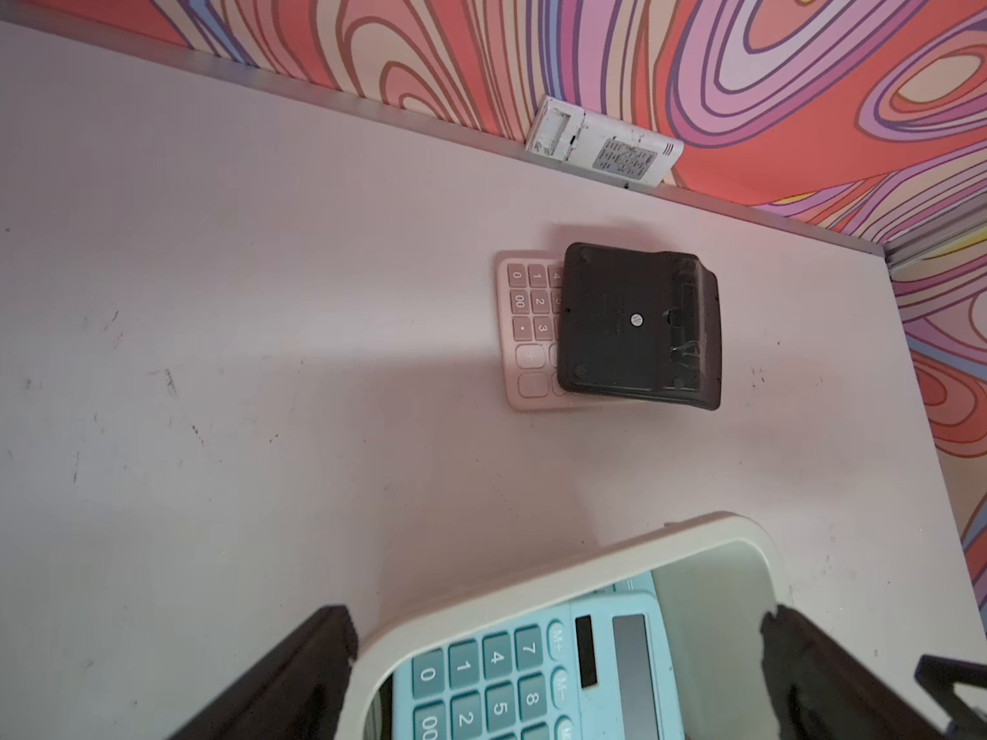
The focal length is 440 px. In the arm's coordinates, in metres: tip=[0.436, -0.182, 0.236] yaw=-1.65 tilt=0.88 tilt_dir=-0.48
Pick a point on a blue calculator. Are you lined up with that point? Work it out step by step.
Blue calculator: at (520, 691)
Spot straight below the gripper: (458, 593)
Error right in the picture ≈ 0.048 m
Error up in the picture ≈ -0.050 m
Picture right, in the arm's axes = (cos(yaw), sin(yaw)) = (cos(-1.65), sin(-1.65)) = (-0.079, -0.997)
Picture up, in the arm's axes = (-sin(yaw), cos(yaw)) = (0.997, -0.079)
Move = error right * picture right + error up * picture up = 0.048 * (-0.079, -0.997) + (-0.050) * (0.997, -0.079) = (-0.054, -0.044) m
Target = tip + move = (0.436, -0.182) + (-0.054, -0.044) = (0.382, -0.226) m
Distance to move = sqrt((-0.054)^2 + (-0.044)^2) = 0.070 m
Lined up (within 0.02 m)? 0.070 >= 0.02, so no
